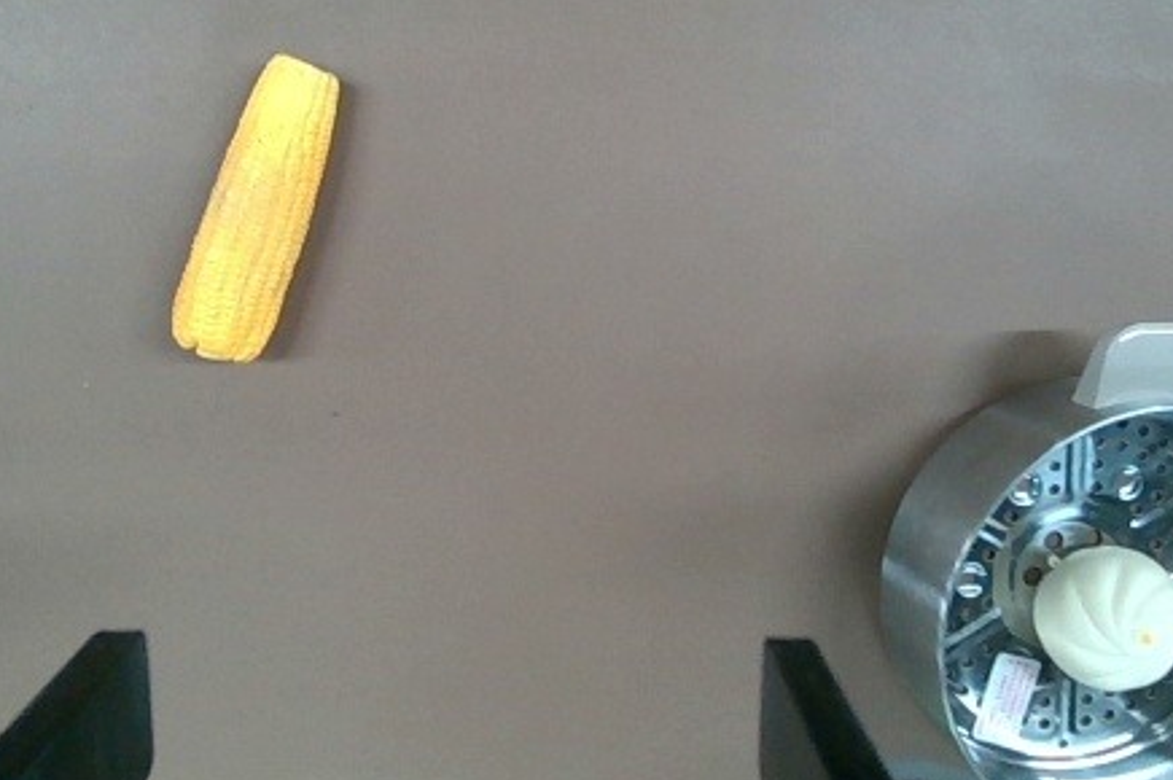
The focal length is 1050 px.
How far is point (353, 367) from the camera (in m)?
0.56
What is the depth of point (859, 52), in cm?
55.8
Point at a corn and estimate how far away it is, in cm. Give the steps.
Position in the image: (254, 224)
Opposite edges: (210, 356), (307, 66)
Size in the image = √((307 − 210)² + (356 − 66)²) = 306 px
True size ≈ 15.1 cm
Distance from the camera = focal length × true size / size in the image = 1050 × 15.1 / 306 = 51.8 cm
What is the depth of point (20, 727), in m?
0.12
